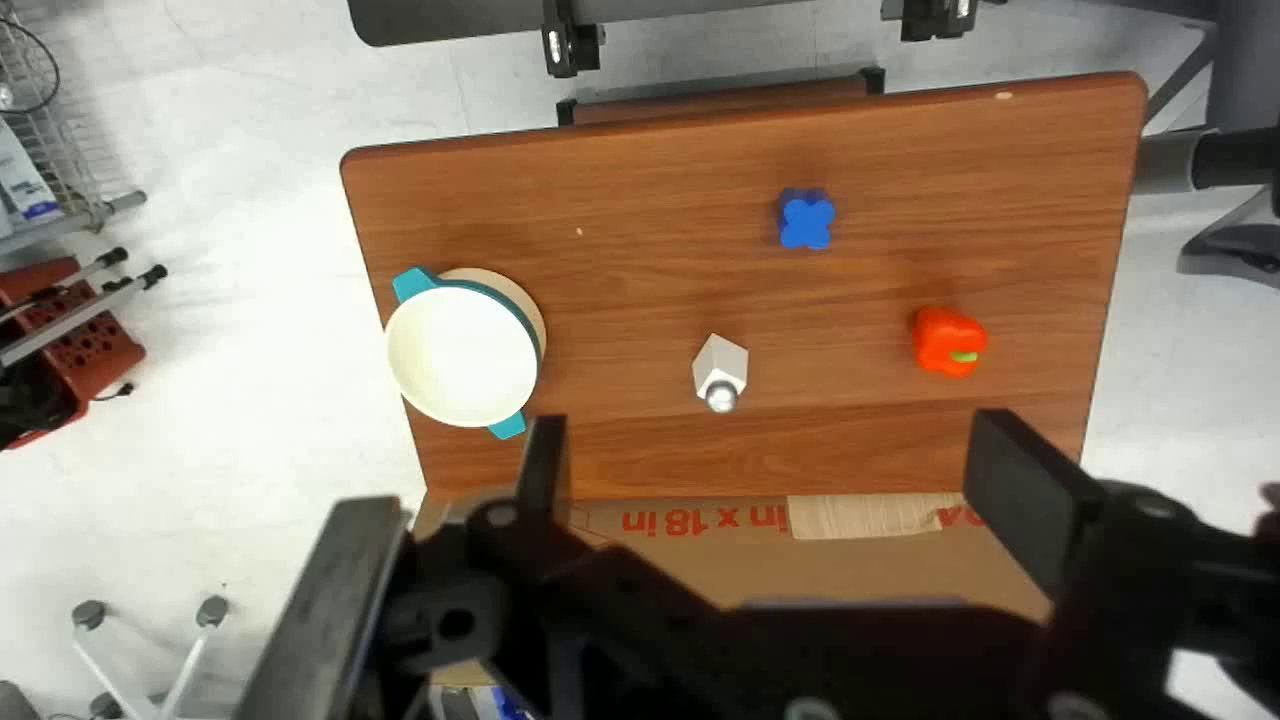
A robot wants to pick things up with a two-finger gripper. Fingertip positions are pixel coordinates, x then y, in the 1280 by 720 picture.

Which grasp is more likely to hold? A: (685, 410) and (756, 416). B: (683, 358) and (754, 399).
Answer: B

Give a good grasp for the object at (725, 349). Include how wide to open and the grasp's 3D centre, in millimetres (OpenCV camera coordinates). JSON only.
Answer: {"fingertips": [[685, 374], [758, 376]], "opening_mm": 58, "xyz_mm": [65, 11, 593]}

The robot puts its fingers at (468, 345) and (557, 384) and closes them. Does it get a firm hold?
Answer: Yes

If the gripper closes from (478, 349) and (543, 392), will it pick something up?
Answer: Yes

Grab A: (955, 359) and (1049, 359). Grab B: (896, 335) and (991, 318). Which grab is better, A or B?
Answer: B

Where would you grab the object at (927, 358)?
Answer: [[891, 325], [997, 339]]

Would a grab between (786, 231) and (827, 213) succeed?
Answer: No

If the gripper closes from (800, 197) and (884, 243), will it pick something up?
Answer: No

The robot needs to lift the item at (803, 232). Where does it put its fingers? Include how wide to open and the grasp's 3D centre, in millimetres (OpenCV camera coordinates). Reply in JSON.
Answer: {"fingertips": [[766, 213], [842, 212]], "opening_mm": 56, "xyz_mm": [124, -113, 556]}

